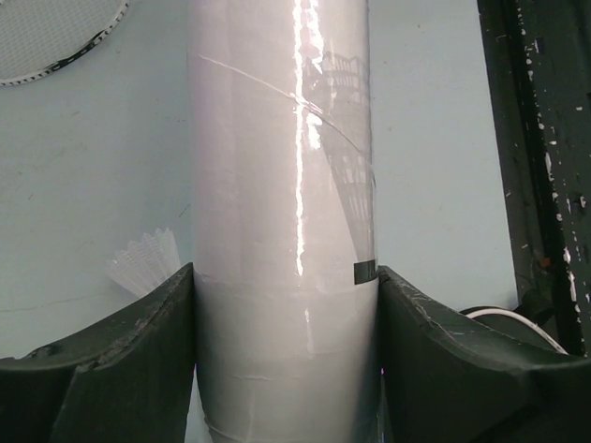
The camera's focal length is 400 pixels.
- If this photo were mirrored left-to-right, would the long white tube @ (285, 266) then appear to the right of the white shuttlecock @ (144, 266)?
a: yes b: no
- b
- If this photo were turned upside down, would the long white tube show up to the left or right of the white shuttlecock?
a: right b: left
- b
